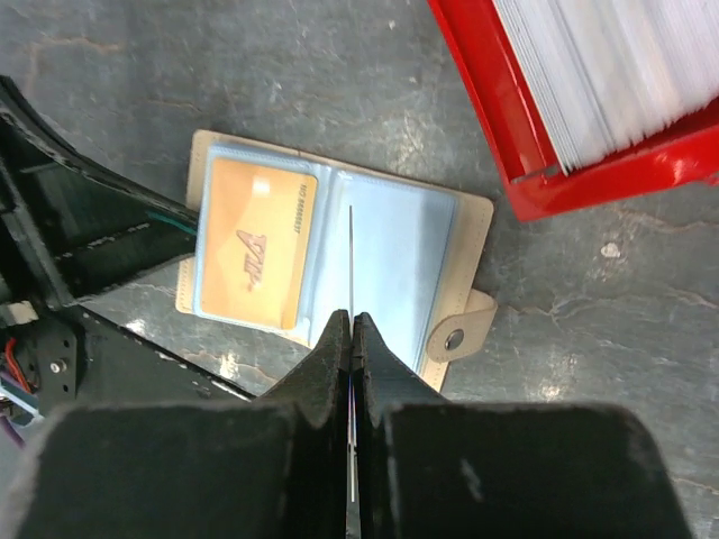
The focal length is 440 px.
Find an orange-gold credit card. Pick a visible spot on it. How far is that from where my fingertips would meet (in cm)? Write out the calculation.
Where the fingertips would meet: pixel (351, 323), depth: about 14.9 cm
Orange-gold credit card: pixel (255, 240), depth: about 22.8 cm
Forward = object depth - fingertip depth = 22.8 - 14.9 = 7.9 cm
Right of the fingertips: about -5.1 cm
Down from the fingertips: about -3.3 cm
Straight-line distance = sqrt(forward^2 + right^2 + down^2) = sqrt(7.9^2 + (-5.1)^2 + (-3.3)^2) = 10.0 cm
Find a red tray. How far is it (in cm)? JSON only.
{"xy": [680, 154], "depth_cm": 10.4}
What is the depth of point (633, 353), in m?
0.186
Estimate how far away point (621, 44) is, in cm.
11.9
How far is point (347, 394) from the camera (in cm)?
8.5
